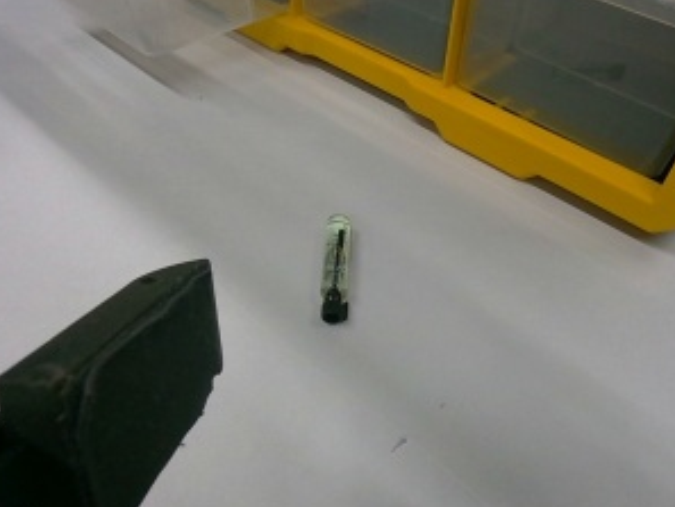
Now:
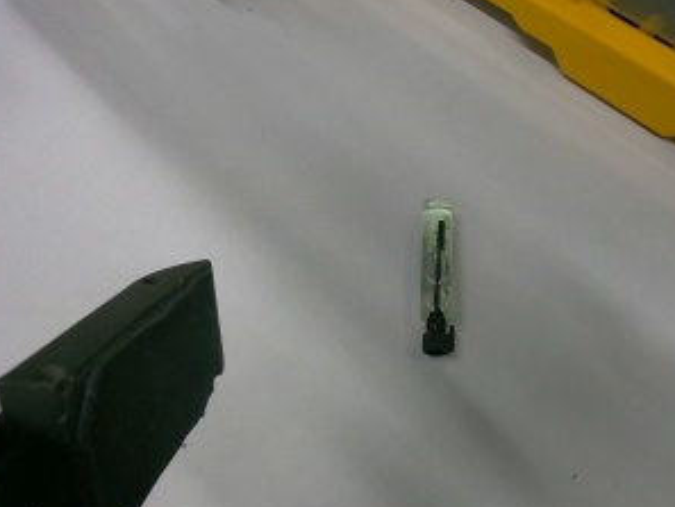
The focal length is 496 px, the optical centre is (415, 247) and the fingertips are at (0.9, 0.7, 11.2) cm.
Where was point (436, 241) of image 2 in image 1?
[336, 241]
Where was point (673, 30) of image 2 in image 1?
[520, 106]
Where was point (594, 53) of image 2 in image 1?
[464, 122]
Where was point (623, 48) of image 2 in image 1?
[486, 117]
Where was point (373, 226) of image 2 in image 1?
[288, 235]
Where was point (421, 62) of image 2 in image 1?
[333, 132]
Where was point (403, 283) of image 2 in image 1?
[310, 274]
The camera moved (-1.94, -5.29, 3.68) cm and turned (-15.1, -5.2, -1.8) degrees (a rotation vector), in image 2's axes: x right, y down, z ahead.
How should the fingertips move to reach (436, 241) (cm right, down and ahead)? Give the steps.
Match in image 1: (336, 241)
Lens distortion: small
Without the rotation = (336, 241) rotated by (15.1, 5.2, 1.8) degrees = (382, 106)
Disparity in y = 106 - 241 = -135 px
Pixels from centre = 106 - 247 = -141 px
Depth = (focal length × move down - pixels from centre × move ahead) / disparity = (496 × (-5.29) - (-141) × 3.68) / (-135) = (-2623.84 - (-518.88)) / (-135) = -2104.96 / (-135) = 15.6 cm
Right of the camera = (x - centre x) × depth / focal length = (436 - 415) × 15.6 / 496 = 0.7 cm
Down from the camera = (y - centre y) × depth / focal length = (241 - 247) × 15.6 / 496 = -0.2 cm
From the fingertips = (right, down, depth) - fingertips = (0.7, -0.2, 15.6) - (0.9, 0.7, 11.2) = (-0.2, -0.9, 4.4) cm
Between the fingers? no
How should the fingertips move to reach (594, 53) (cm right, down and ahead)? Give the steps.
Match in image 1: (464, 122)
Lens distortion: small
Without the rotation = (464, 122) rotated by (15.1, 5.2, 1.8) degrees = (525, -31)
Disparity in y = -31 - 53 = -84 px
Pixels from centre = -31 - 247 = -278 px
Depth = (focal length × move down - pixels from centre × move ahead) / disparity = (496 × (-5.29) - (-278) × 3.68) / (-84) = (-2623.84 - (-1023.04)) / (-84) = -1600.8 / (-84) = 19.1 cm
Right of the camera = (x - centre x) × depth / focal length = (594 - 415) × 19.1 / 496 = 6.9 cm
Down from the camera = (y - centre y) × depth / focal length = (53 - 247) × 19.1 / 496 = -7.5 cm
From the fingertips = (right, down, depth) - fingertips = (6.9, -7.5, 19.1) - (0.9, 0.7, 11.2) = (6.0, -8.2, 7.9) cm
Between the fingers? no
